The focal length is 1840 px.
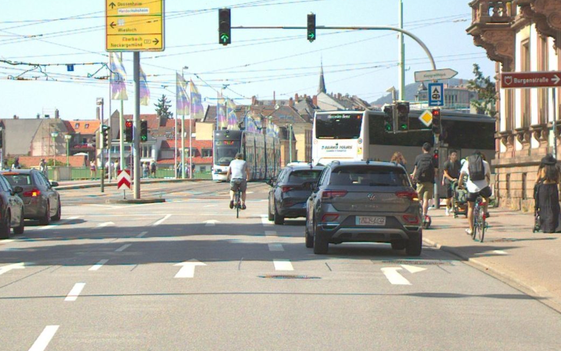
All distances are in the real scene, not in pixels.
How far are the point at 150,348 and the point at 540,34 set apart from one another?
130 ft

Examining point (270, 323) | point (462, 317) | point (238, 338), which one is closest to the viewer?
point (238, 338)

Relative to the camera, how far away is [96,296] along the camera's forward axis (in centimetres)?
2008

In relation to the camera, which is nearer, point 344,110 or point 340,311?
point 340,311

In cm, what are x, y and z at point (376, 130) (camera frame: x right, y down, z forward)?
(339, -159, 6494)

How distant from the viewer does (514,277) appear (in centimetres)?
2424

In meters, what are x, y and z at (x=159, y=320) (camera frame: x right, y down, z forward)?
(-1.12, 1.34, 17.08)

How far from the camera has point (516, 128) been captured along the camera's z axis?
56.3 m

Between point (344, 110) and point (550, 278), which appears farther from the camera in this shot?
point (344, 110)

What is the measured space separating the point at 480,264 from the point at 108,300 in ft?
29.1

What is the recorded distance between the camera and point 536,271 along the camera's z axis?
81.0ft

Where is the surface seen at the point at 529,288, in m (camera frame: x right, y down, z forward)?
(2.96, 1.34, 21.88)

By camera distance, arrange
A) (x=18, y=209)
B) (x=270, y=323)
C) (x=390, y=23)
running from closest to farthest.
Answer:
(x=270, y=323) → (x=18, y=209) → (x=390, y=23)

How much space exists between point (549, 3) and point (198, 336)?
31.0 meters

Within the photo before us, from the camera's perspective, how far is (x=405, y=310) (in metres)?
18.3

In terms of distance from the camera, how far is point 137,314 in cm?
1791

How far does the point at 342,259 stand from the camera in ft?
90.3

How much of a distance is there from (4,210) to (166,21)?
108ft

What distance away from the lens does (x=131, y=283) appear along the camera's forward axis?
72.6 feet

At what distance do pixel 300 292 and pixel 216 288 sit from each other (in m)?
1.24

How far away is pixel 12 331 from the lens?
16.2 metres

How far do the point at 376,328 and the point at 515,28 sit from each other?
39015mm

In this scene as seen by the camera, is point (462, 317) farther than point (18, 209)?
No
